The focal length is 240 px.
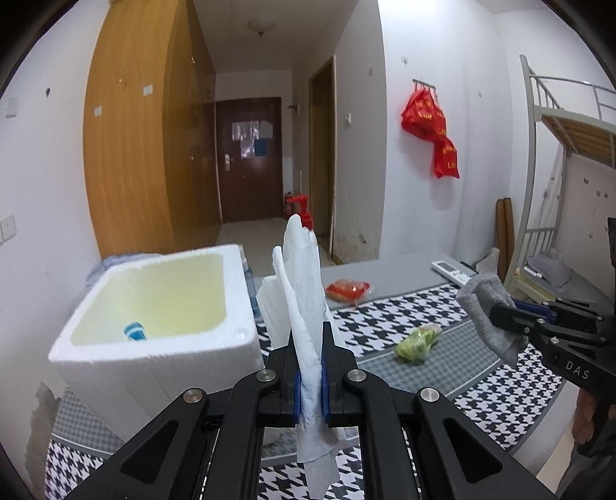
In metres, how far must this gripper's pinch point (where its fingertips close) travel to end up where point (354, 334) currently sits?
0.252

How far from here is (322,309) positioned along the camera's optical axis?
113 millimetres

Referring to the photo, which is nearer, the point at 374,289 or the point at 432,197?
the point at 374,289

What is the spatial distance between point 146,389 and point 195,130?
90.86 inches

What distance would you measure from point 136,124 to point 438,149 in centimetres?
184.8

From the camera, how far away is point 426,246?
1.601 metres

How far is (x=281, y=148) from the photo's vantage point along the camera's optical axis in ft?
11.224

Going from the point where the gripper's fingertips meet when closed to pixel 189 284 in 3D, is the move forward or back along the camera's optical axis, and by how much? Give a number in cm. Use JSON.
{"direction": "forward", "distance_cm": 12.7}

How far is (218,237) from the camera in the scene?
9.985 feet

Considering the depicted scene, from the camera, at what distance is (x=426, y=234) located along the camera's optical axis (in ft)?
5.089

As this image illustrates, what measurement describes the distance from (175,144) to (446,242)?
2077 millimetres

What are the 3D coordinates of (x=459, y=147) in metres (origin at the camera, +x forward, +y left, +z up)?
(1.323, -1.104, 0.886)

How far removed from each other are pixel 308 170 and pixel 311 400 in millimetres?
2922

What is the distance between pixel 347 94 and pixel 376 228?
111.9cm

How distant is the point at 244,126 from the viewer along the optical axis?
10.215ft

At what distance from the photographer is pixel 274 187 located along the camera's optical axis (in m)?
3.672

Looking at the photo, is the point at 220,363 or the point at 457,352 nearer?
the point at 220,363

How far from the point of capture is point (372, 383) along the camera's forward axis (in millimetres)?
74

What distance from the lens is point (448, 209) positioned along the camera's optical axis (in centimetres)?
152.0

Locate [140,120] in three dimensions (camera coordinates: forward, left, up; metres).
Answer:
(0.864, 0.936, 0.811)

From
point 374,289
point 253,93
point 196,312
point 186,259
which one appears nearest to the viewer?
point 186,259

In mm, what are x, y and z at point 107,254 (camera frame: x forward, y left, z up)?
(1111, 1301, 86)

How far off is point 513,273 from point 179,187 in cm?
222.7

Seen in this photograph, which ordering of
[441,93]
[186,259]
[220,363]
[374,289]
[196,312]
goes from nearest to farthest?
[220,363], [186,259], [196,312], [374,289], [441,93]

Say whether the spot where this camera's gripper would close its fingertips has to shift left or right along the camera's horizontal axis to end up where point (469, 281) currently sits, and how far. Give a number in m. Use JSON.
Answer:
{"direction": "right", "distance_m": 0.145}

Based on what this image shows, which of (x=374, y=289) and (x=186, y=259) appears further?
(x=374, y=289)

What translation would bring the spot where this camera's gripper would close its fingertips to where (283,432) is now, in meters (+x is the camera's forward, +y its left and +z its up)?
(0.084, 0.028, -0.147)
